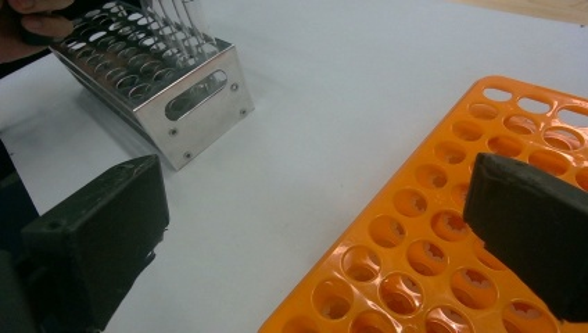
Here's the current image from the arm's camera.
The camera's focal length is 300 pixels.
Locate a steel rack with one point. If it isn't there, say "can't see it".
(187, 89)
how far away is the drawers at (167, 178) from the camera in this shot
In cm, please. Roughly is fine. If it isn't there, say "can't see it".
can't see it
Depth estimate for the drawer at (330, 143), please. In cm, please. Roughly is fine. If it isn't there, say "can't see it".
can't see it
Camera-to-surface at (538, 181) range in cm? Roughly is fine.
7 cm
